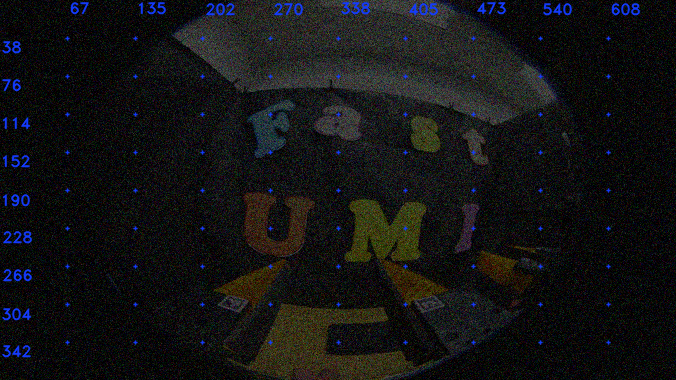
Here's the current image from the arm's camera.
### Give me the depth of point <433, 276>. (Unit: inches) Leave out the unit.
22.8

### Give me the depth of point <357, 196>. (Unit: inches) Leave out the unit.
25.1

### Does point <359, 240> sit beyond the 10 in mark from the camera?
Yep

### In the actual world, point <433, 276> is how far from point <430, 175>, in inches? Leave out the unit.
20.6

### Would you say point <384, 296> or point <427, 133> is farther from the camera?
point <427, 133>

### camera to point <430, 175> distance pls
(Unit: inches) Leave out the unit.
26.1

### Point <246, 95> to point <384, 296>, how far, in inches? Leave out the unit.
44.8

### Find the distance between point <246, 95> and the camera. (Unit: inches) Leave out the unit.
29.0

